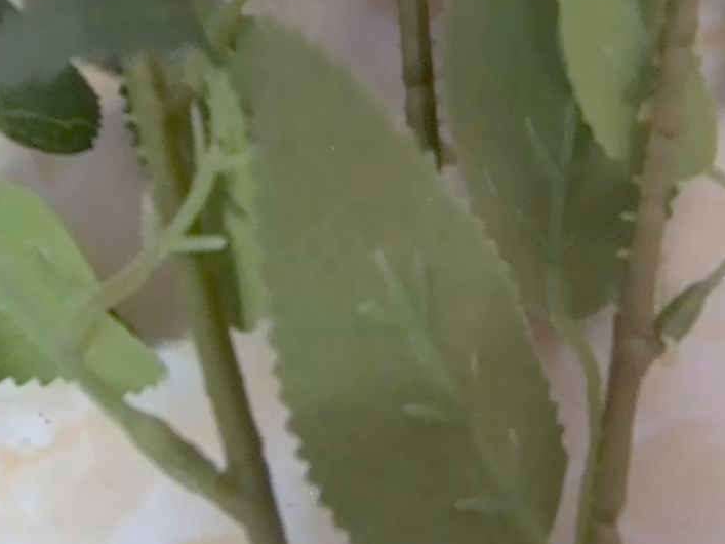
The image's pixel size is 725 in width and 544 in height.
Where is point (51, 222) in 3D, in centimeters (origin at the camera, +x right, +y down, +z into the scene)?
(-4.3, -0.6, 11.1)

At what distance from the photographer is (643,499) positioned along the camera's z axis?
96mm

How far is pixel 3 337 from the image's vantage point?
11.0cm

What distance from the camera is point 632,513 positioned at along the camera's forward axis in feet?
0.313

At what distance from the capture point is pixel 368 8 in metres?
0.120

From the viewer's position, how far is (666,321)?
3.75 inches

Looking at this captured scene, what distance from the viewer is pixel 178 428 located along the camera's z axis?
112 millimetres

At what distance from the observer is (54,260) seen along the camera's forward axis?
0.110 metres

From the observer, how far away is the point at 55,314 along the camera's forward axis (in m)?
0.109

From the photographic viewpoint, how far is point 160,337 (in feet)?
0.379

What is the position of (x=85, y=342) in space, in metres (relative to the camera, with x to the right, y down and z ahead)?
(-0.038, 0.010, 0.108)

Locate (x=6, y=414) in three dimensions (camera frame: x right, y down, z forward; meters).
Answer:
(-0.054, 0.022, 0.119)
